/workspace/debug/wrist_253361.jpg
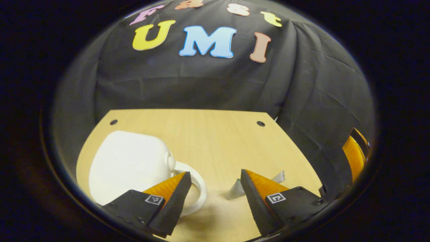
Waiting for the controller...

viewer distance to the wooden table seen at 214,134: 51.2 centimeters.
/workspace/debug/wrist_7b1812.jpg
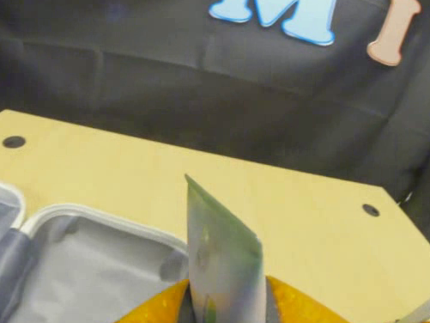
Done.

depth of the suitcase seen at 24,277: 24.8 centimeters.
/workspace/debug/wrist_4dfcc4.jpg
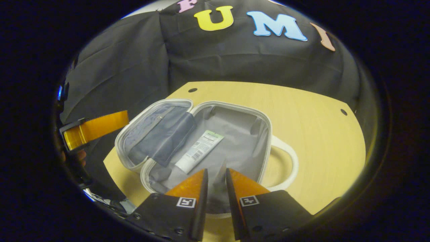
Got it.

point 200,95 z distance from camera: 51.7 centimeters.
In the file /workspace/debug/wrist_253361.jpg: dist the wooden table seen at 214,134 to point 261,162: 25.9 centimeters.
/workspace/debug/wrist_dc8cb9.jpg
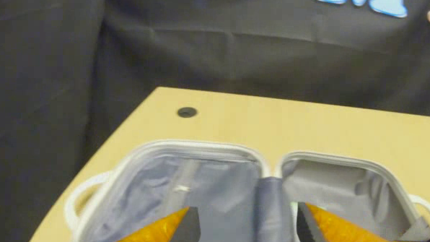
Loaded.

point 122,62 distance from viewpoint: 100.8 centimeters.
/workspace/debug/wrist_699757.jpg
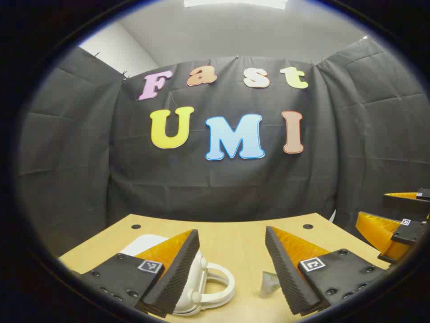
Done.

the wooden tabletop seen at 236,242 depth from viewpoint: 53.8 centimeters.
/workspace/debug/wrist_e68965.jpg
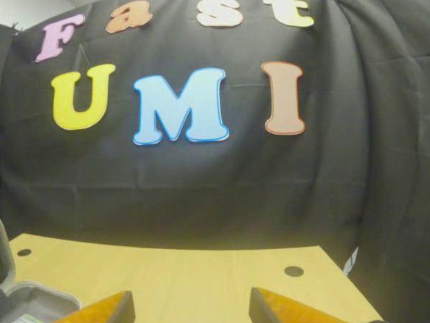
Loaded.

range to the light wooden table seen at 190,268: 57.0 centimeters.
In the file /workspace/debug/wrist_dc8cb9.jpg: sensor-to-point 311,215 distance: 11.9 centimeters.
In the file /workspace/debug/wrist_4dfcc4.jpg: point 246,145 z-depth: 26.2 centimeters.
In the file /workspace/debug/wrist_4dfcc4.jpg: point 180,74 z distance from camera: 87.7 centimeters.
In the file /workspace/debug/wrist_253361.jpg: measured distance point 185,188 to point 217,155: 30.4 centimeters.
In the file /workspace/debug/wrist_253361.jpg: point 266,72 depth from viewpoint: 69.2 centimeters.
